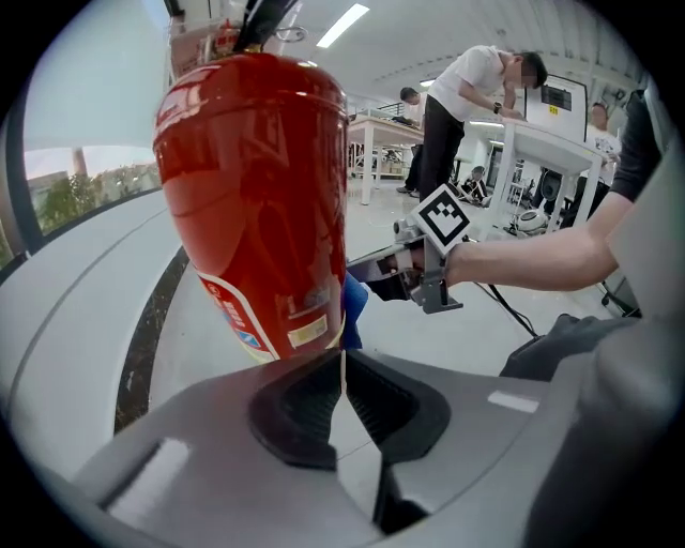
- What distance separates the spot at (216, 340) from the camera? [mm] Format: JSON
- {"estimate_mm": 347}
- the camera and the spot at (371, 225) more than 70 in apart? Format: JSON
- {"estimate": false}
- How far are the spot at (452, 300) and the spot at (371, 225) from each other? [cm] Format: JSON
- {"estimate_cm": 85.8}
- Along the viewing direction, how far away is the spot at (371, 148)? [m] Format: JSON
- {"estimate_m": 1.152}
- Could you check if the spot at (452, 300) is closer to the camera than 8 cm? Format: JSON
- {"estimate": false}
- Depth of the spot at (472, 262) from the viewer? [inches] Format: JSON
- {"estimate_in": 7.1}
